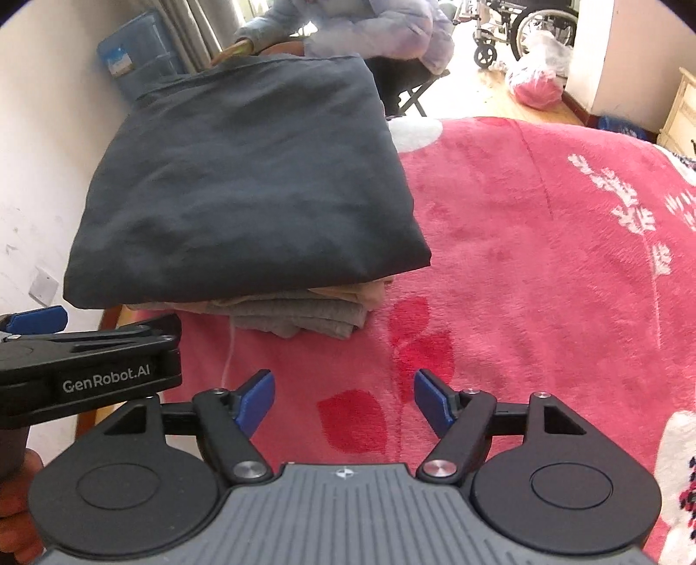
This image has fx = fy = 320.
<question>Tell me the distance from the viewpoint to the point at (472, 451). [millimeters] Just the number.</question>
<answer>63</answer>
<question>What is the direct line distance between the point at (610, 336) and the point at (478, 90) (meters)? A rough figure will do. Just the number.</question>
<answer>1.50</answer>
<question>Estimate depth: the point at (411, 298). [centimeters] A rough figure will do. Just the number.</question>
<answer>23</answer>
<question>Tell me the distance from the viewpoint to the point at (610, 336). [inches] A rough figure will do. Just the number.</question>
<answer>8</answer>
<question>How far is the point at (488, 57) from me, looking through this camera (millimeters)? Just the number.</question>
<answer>1299</answer>
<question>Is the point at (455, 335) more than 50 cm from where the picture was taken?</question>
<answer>no</answer>
